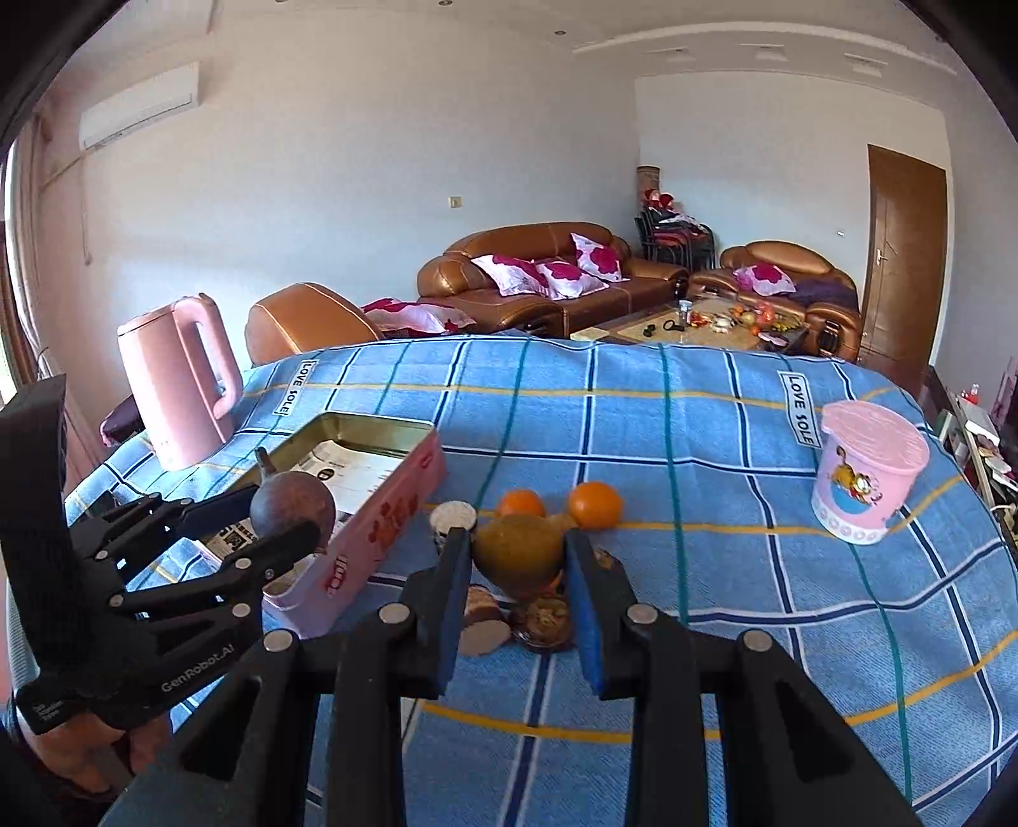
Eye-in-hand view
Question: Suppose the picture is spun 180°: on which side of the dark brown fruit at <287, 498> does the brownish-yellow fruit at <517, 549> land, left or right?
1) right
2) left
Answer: 2

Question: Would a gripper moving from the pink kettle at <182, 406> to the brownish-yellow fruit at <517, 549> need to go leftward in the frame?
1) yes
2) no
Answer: 2

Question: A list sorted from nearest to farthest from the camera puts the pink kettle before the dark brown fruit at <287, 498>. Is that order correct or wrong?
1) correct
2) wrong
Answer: 2

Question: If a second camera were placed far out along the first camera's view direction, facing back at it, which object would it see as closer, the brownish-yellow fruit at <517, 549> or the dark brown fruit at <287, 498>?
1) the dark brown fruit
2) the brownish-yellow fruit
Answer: 1

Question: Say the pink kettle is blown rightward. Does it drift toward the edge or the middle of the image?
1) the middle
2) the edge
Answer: 1

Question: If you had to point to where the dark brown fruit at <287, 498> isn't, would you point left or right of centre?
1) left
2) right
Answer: 2

